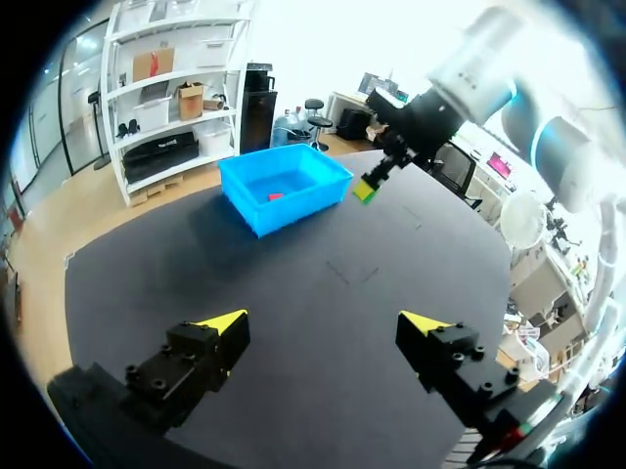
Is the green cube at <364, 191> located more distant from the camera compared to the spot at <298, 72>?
no

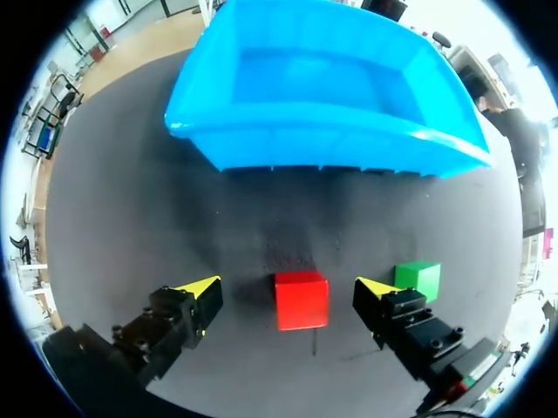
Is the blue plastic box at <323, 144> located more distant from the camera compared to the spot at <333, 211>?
no

